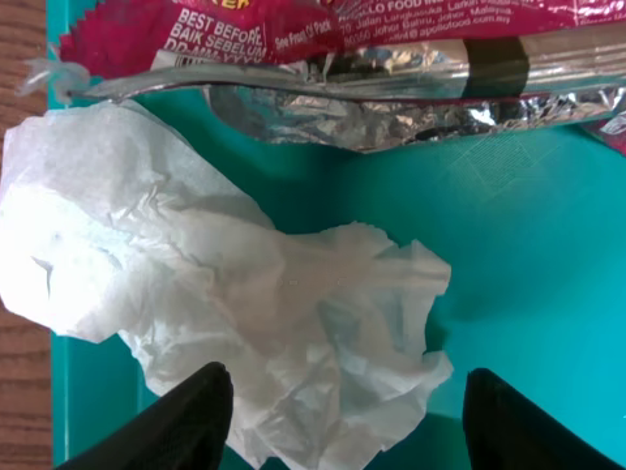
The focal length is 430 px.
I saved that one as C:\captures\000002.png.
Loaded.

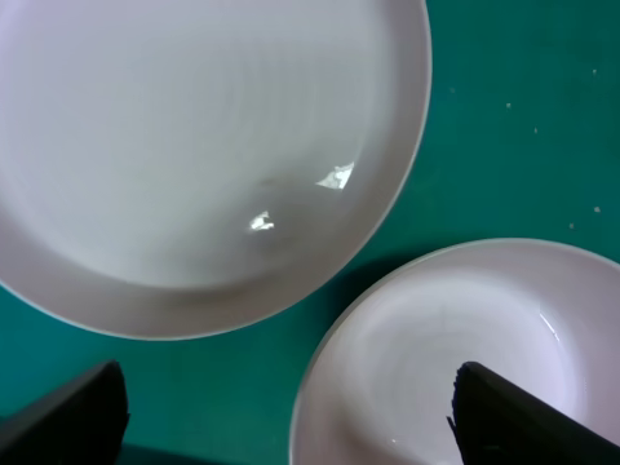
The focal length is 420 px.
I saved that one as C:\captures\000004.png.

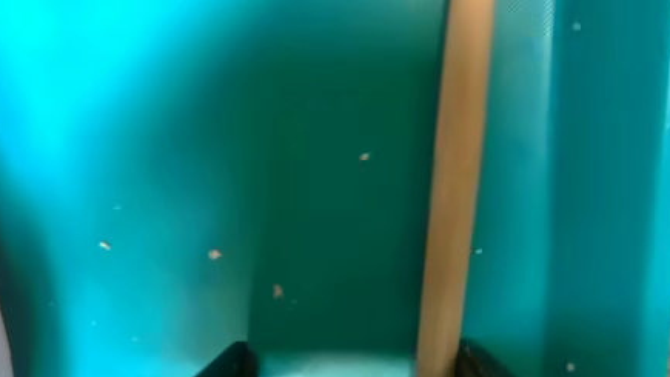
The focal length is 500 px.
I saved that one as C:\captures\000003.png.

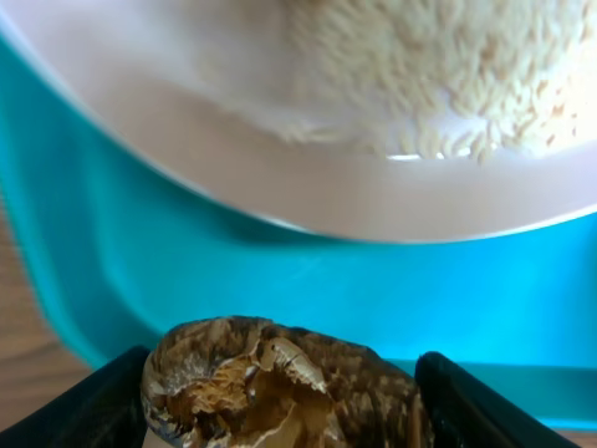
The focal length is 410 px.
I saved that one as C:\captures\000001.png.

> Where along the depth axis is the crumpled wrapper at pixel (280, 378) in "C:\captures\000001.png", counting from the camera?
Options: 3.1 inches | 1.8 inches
3.1 inches
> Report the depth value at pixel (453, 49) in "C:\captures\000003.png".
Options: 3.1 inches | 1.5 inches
3.1 inches
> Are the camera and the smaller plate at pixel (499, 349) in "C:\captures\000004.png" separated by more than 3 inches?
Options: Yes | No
Yes
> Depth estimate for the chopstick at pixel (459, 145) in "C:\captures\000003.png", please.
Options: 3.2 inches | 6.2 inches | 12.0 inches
3.2 inches
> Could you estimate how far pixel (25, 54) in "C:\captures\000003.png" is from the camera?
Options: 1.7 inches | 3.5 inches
3.5 inches
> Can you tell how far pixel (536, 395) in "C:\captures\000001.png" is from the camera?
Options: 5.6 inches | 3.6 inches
5.6 inches
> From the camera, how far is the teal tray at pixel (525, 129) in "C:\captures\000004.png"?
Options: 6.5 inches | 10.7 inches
6.5 inches
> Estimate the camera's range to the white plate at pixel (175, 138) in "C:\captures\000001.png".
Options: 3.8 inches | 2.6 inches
3.8 inches
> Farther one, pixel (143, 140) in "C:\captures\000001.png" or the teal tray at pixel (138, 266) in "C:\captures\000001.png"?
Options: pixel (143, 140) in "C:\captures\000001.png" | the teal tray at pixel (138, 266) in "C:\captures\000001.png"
the teal tray at pixel (138, 266) in "C:\captures\000001.png"
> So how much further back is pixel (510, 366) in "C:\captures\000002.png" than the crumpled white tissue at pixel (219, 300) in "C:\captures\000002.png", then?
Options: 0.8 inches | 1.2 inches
0.8 inches
